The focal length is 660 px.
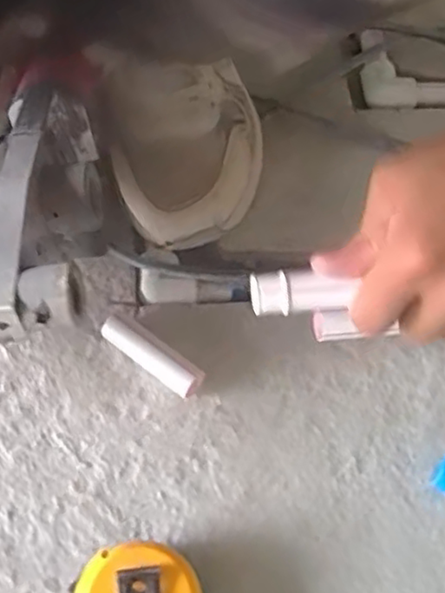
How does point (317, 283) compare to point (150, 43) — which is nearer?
point (317, 283)

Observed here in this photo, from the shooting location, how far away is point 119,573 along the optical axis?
33.1 cm

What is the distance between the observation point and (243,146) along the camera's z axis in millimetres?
469

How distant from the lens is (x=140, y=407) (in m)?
0.42

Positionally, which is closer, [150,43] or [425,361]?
[150,43]

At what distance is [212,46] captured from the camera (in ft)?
0.88

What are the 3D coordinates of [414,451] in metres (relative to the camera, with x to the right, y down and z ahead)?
(0.119, 0.096, 0.409)

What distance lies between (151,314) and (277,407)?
0.11 meters

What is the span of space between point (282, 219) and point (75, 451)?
223mm

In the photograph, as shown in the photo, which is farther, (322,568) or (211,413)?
(211,413)

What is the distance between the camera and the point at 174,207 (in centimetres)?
44.9

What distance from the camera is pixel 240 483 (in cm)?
39.7

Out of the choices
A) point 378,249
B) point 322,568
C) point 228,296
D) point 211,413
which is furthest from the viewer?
point 228,296

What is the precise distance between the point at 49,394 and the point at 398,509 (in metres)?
0.23

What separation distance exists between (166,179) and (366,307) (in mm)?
185

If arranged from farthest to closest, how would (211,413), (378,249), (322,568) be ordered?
1. (211,413)
2. (322,568)
3. (378,249)

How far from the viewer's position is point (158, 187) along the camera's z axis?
45.1 centimetres

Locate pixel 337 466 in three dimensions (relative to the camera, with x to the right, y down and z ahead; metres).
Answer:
(0.071, 0.105, 0.404)

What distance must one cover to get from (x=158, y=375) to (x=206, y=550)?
107 millimetres

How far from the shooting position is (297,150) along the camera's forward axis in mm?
520

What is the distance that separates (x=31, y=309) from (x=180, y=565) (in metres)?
0.15

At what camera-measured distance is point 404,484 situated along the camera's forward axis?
1.310 feet

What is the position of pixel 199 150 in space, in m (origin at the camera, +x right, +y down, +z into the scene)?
(-0.016, -0.102, 0.461)
